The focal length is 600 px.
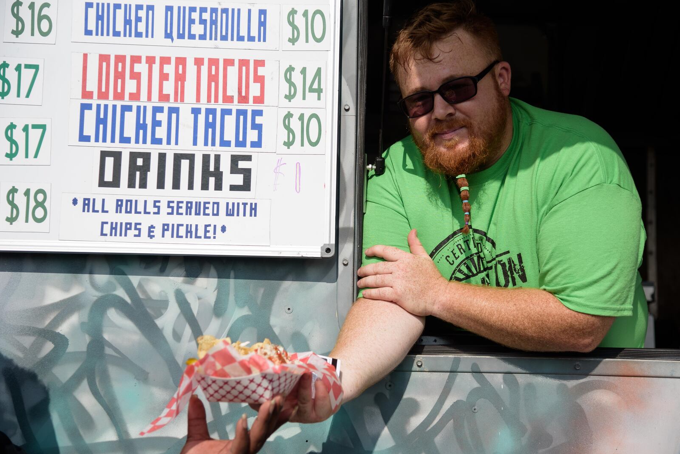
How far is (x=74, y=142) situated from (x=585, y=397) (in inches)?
75.5

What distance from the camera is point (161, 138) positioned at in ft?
6.71

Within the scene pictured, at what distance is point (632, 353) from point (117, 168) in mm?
1856

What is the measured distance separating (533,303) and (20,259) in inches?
67.8

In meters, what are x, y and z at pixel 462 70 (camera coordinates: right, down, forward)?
(0.46, -0.58, 2.23)

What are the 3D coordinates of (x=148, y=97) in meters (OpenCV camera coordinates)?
(-0.65, -0.44, 2.05)

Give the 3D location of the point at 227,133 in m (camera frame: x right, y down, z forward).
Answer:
(-0.39, -0.32, 2.06)

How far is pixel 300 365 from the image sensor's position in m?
1.51

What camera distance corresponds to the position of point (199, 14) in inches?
81.9

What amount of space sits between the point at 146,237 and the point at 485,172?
1.23 meters

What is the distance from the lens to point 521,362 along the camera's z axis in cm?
202

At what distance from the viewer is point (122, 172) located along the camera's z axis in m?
2.03

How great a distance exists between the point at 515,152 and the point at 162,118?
1269 millimetres

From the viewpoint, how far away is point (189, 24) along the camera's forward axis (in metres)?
2.08

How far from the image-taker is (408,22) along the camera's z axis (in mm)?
2410

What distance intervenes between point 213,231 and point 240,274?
175 millimetres

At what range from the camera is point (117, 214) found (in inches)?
79.8

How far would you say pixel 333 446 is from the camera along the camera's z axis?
6.63 feet
